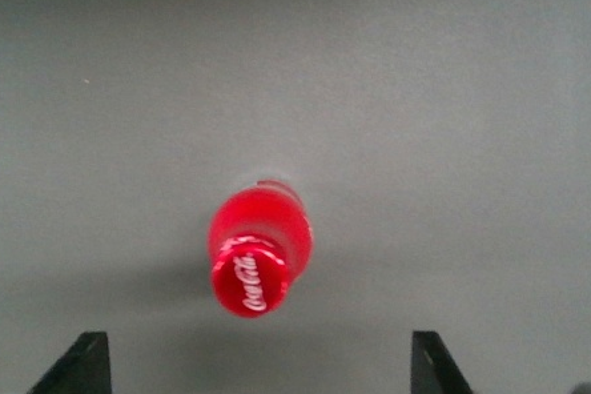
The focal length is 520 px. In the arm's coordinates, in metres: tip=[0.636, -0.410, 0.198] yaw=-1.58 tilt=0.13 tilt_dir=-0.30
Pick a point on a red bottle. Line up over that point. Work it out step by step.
Red bottle: pixel (258, 240)
Where the gripper would land: (264, 240)
Gap right in the image ≈ 0.002 m
Gap up in the image ≈ 0.029 m
Image right, in the arm's axes = (cos(yaw), sin(yaw)) = (cos(-1.58), sin(-1.58)) = (-0.009, -1.000)
Image up, in the arm's axes = (-sin(yaw), cos(yaw)) = (1.000, -0.009)
Move = gap right × image right + gap up × image up = 0.002 × (-0.009, -1.000) + 0.029 × (1.000, -0.009) = (0.029, -0.002) m
Target = tip + move = (0.636, -0.410) + (0.029, -0.002) = (0.665, -0.412) m
Distance to move = √(0.029² + (-0.002)²) = 0.029 m
Lined up to begin with (within 0.02 m)? 0.029 ≥ 0.02, so no
